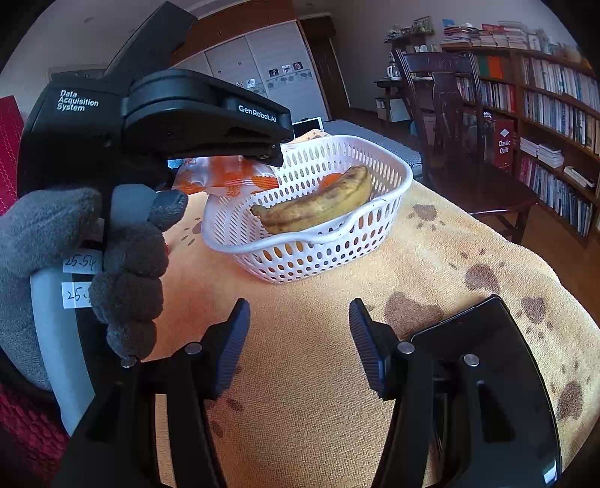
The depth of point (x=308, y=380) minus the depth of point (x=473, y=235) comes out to -1.1 inches.
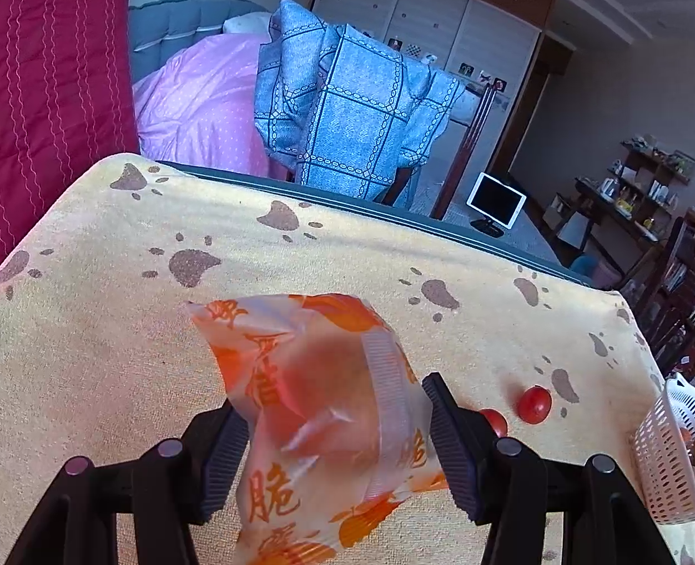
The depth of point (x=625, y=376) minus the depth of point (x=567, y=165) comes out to -117.0 inches.
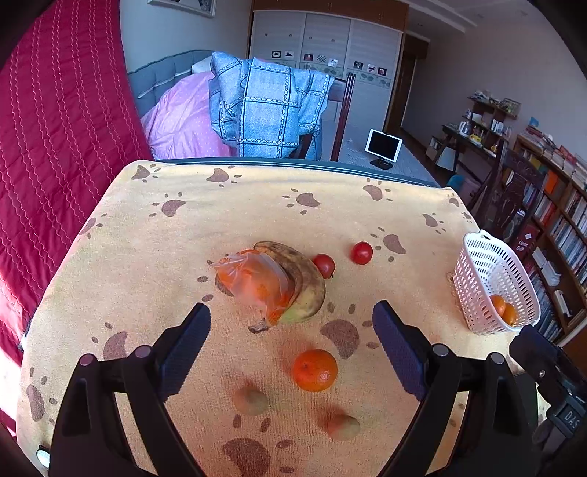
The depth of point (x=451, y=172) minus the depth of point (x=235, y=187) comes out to 91.4 inches.
